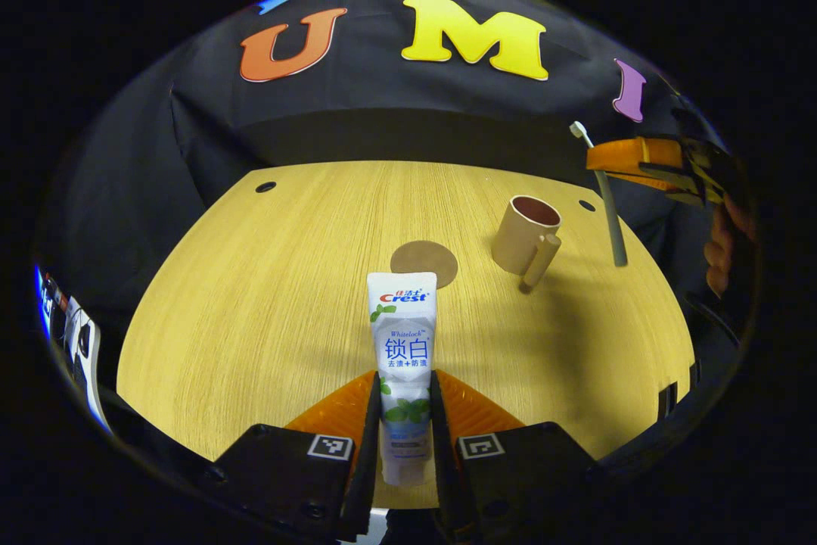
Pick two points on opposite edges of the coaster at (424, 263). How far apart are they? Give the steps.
True size ≈ 8.7 cm
Edges: (395, 250), (457, 272)
Size in pixels = √((457 − 395)² + (272 − 250)²) = 66 px
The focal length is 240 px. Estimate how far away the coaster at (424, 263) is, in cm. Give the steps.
Distance = focal length × true size ÷ size in pixels = 240 × 8.7 ÷ 66 = 31.6 cm
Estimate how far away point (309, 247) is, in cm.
31.2
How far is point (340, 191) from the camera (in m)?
0.420
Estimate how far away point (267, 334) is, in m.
0.219
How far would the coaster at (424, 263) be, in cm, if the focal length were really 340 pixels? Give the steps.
Distance = focal length × true size ÷ size in pixels = 340 × 8.7 ÷ 66 = 44.8 cm
